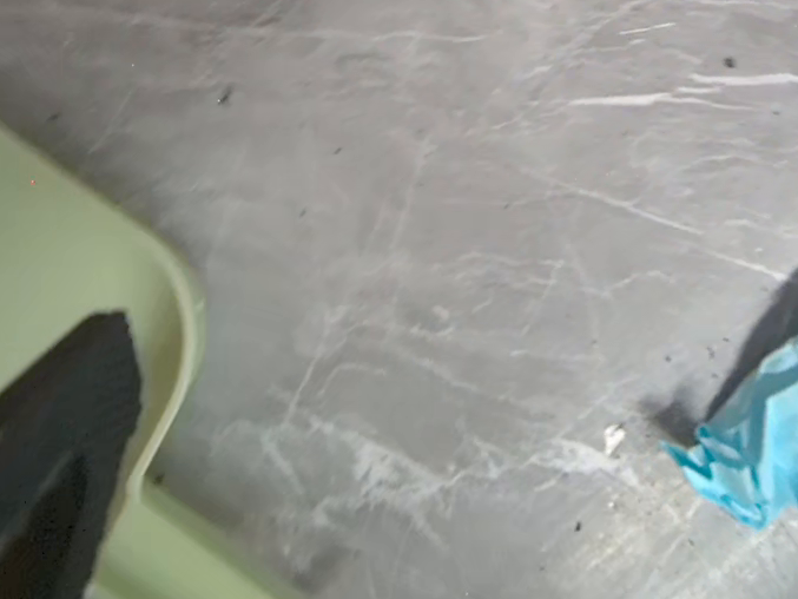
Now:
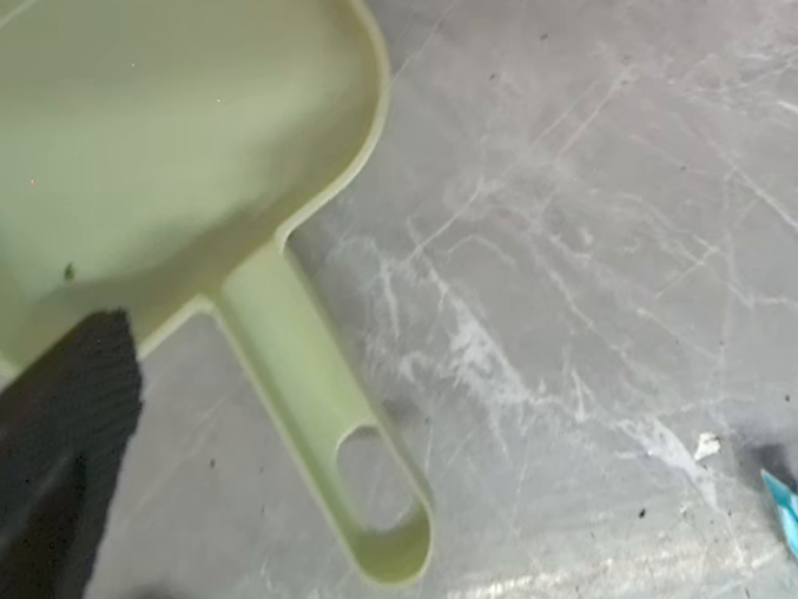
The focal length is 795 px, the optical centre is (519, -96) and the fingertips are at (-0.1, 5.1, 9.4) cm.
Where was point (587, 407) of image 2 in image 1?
[497, 462]
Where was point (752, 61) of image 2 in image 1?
[535, 78]
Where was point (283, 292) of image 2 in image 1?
[158, 537]
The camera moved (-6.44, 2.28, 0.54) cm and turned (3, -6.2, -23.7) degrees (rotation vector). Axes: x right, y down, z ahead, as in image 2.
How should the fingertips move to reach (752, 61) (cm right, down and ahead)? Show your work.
Same point in image 1: (535, 78)
Lens distortion: small
With the camera's turn undone = (535, 78) rotated by (-3, 6.2, 23.7) degrees = (539, 131)
Disparity in x = 539 - 752 = -213 px
Pixels from centre = 539 - 519 = 20 px
Depth = (focal length * move right - pixels from centre * move ahead) / disparity = (795 * (-6.44) - 20 * 0.54) / (-213) = (-5119.8 - 10.8) / (-213) = -5130.6 / (-213) = 24.1 cm
Right of the camera ≈ 7.1 cm
Down from the camera ≈ 4.5 cm
From the fingertips = (right, down, depth) - fingertips = (7.1, 4.5, 24.1) - (-0.1, 5.1, 9.4) = (7.2, -0.6, 14.7) cm
Would closing now pinch that exact spot? no
